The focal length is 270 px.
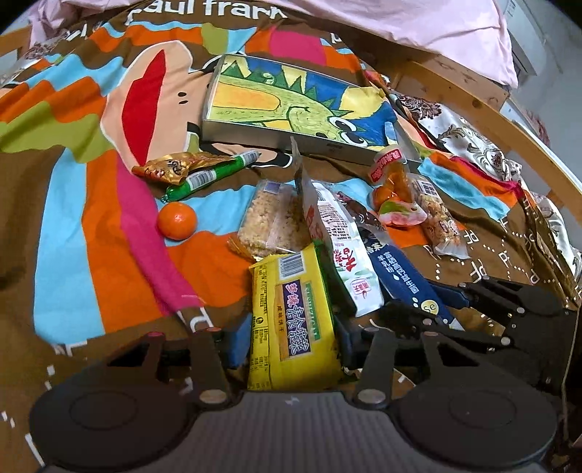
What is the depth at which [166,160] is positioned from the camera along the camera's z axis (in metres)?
0.240

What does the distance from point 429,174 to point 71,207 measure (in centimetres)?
52.4

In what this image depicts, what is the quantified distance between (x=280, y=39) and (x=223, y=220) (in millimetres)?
490

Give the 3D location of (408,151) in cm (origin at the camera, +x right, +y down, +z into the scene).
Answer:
(20.7, -18.2, 43.0)

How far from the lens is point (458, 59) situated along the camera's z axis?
0.547m

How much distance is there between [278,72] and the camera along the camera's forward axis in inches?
17.73

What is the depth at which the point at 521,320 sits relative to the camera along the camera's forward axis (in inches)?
5.62

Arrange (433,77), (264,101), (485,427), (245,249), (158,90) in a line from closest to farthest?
(485,427)
(245,249)
(158,90)
(264,101)
(433,77)

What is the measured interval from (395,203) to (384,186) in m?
0.047

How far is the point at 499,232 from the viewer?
331 mm

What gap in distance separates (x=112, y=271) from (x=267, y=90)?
42.1 centimetres

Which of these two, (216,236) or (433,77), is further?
(433,77)

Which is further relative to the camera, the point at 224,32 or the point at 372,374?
the point at 224,32

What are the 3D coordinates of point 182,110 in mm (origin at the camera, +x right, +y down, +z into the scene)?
(-158, -204, 322)

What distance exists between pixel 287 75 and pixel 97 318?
20.68 inches

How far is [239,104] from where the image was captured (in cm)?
38.2

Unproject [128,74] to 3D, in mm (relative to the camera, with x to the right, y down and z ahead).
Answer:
(-265, -287, 300)

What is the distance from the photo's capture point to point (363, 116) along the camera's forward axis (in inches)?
19.29

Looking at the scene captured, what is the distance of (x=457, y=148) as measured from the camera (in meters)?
0.474

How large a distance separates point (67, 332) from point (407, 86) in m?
0.956

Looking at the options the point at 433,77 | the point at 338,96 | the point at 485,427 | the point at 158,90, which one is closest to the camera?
the point at 485,427

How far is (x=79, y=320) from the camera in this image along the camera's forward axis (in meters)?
0.126

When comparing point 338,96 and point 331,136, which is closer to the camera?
point 331,136
